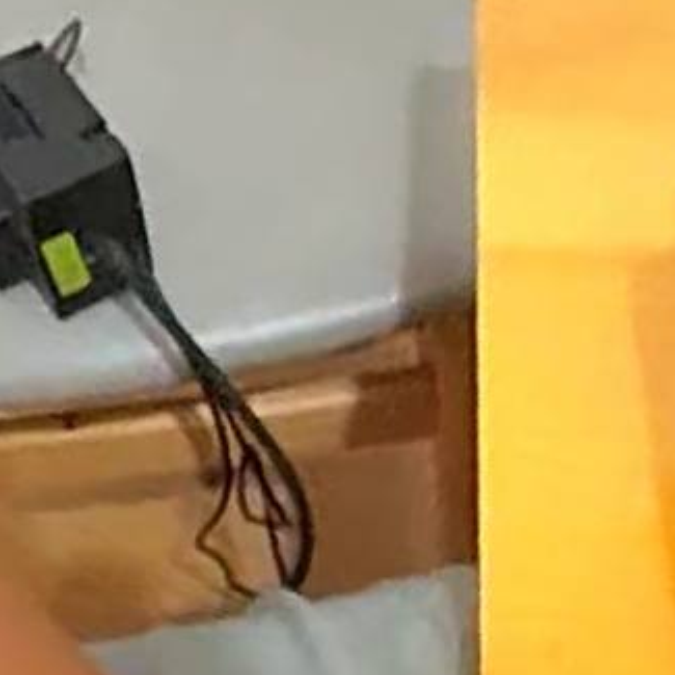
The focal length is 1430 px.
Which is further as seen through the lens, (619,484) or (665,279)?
(665,279)

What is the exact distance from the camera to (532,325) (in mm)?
415

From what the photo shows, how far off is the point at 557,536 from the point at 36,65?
28.4cm

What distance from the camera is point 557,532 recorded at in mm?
375

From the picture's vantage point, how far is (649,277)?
423 millimetres

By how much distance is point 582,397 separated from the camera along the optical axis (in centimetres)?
40.1

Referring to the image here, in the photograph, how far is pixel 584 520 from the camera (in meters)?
0.376

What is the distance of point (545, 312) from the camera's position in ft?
1.369

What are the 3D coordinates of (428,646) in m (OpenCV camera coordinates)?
(0.025, 0.083, 0.384)

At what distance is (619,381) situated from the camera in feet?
1.325

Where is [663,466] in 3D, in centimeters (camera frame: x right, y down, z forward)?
(8.7, 3.5, 38.7)

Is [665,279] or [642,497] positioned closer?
[642,497]

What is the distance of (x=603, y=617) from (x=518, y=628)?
2.1 cm

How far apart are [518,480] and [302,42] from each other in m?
0.361

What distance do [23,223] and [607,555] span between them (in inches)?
10.39

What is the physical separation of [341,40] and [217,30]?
6.4 cm

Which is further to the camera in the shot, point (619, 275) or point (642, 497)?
point (619, 275)

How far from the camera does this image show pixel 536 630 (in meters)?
0.359

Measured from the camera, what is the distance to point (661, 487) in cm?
38.2

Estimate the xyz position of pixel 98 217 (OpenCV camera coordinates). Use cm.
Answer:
(-9.1, -4.6, 54.4)

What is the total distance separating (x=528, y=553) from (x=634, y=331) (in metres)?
0.079
